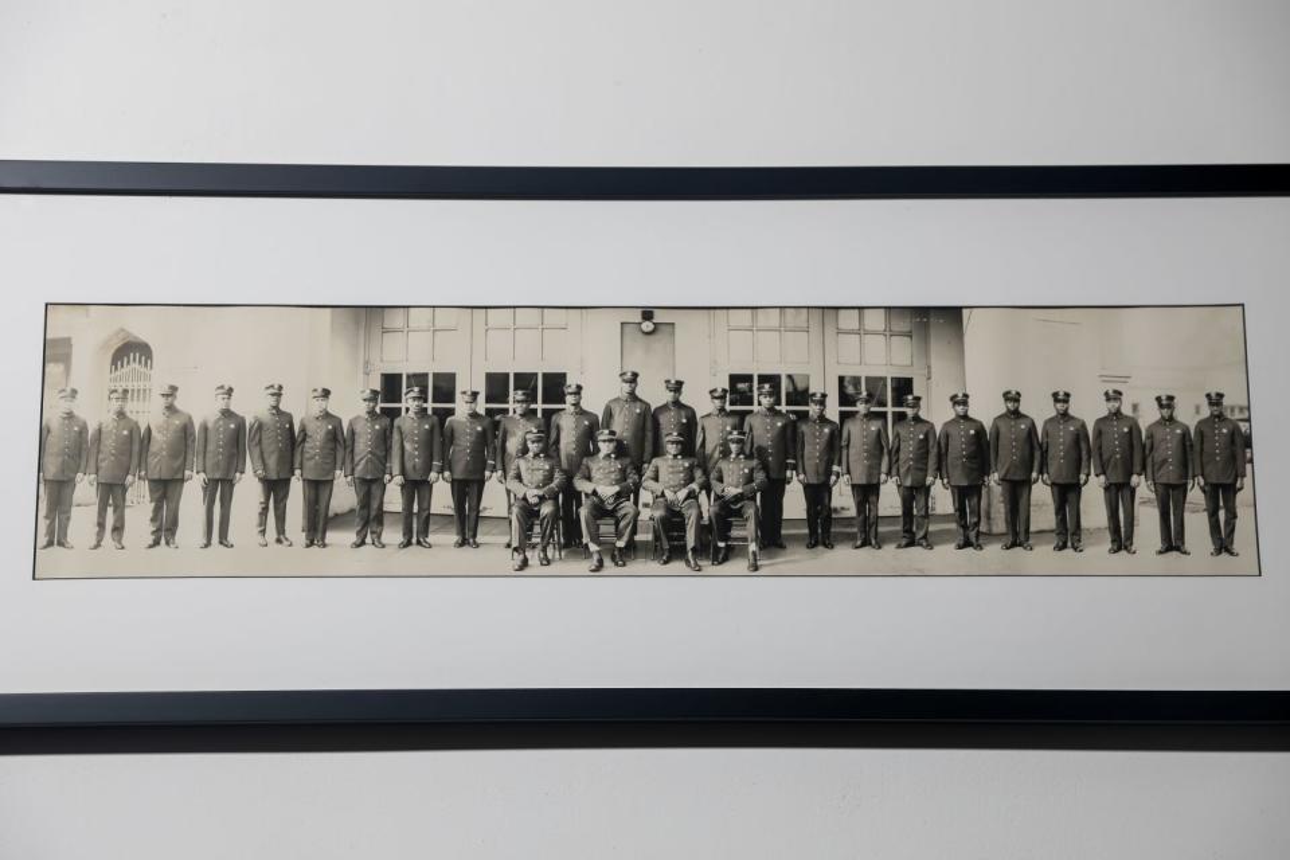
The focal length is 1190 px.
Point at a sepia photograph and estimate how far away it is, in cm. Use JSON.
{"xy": [645, 445], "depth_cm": 87.0}
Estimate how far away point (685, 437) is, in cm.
87.1
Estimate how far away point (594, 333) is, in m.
0.874
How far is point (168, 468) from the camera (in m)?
0.856
